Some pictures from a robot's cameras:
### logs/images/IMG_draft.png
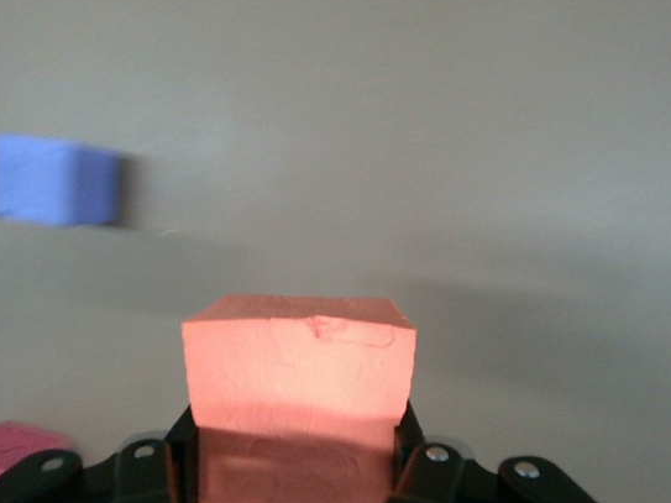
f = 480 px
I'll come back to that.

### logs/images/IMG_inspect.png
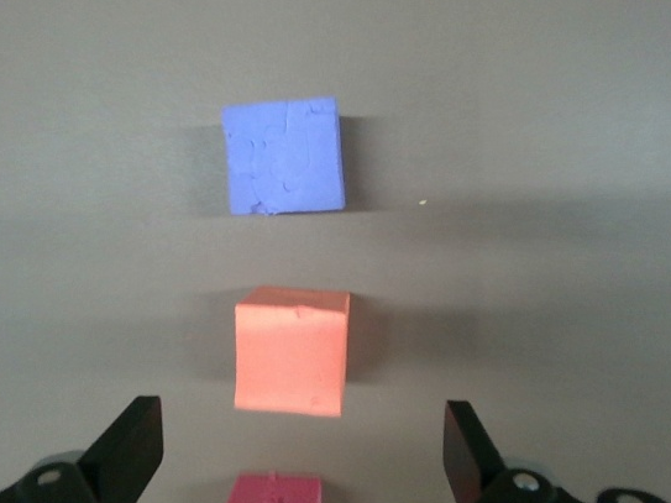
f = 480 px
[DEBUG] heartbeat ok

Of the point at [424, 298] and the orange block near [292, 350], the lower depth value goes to the orange block near [292, 350].
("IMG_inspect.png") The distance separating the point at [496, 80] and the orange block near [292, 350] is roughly 20.8 cm.
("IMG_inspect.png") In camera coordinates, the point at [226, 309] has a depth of 32.9 cm.
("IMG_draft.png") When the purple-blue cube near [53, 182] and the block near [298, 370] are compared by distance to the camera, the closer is the block.
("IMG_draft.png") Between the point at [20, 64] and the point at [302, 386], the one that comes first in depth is the point at [302, 386].
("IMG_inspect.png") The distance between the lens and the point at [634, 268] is 31.2 cm.
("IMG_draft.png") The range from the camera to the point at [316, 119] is 36.9 cm.
